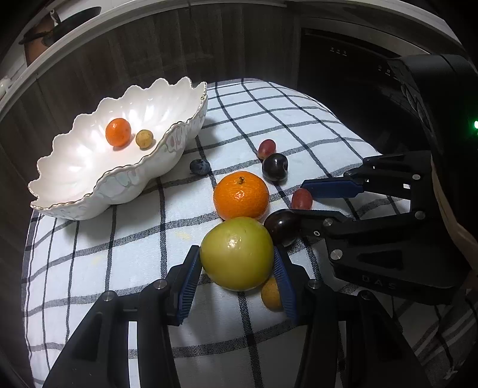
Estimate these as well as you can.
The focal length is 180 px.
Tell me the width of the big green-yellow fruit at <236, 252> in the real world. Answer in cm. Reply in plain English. I'd say 4.4 centimetres.
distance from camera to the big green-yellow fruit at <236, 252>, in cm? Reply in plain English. Its depth is about 9.7 centimetres.
